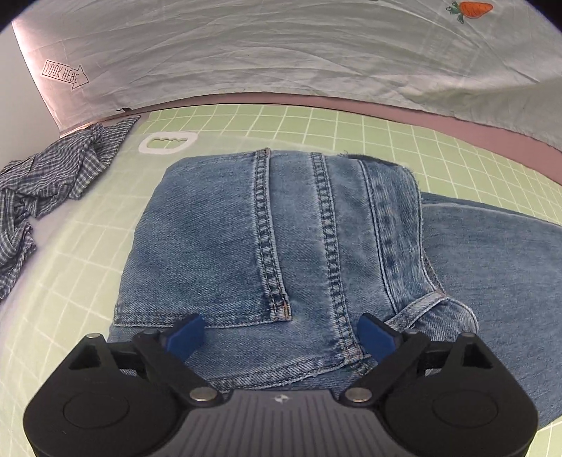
Of the two, pixel (x=128, y=310) and pixel (x=102, y=295), which is closest to the camera? -> pixel (x=128, y=310)
Are the camera and pixel (x=439, y=335) separated by more than 0.09 meters? Write 1 for yes and 0 for no. -> 1
what is distance of pixel (x=216, y=197) to the camera
Use m. -> 0.166
Guess how far pixel (x=505, y=258) is from the lens. Use m. -> 0.180
